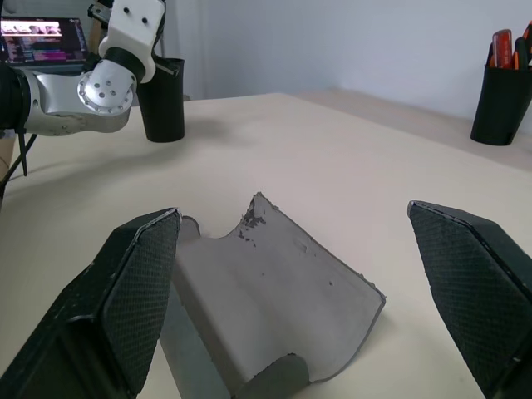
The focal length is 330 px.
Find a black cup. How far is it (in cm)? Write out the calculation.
Pixel: (160, 95)
Edge pixels: (139, 100), (183, 100)
Size in the image = 183 − 139 = 44 px
Real size ≈ 6.5 cm
Depth = focal length × real size / size in the image = 330 × 6.5 / 44 = 48.8 cm
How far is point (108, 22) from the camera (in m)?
0.37
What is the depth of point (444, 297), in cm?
8.2
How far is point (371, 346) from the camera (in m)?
0.19
